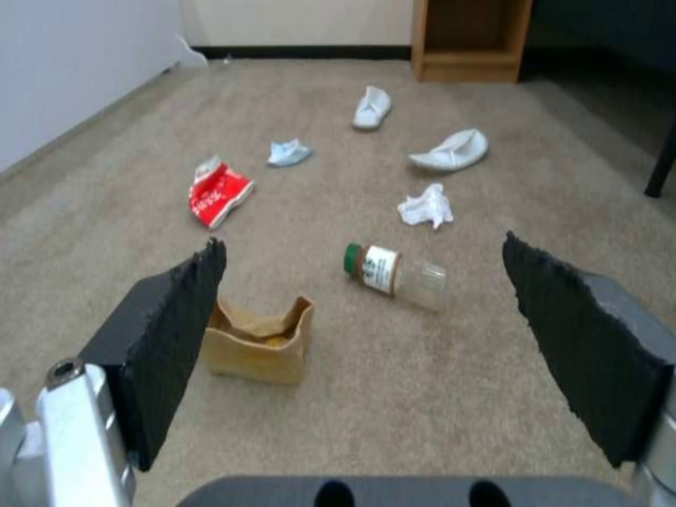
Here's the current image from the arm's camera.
[request] Please tell me how long the bottle at pixel 384,270 is.
[reply] 163 mm
[request] Find the depth of the bottle at pixel 384,270.
[reply] 536 mm
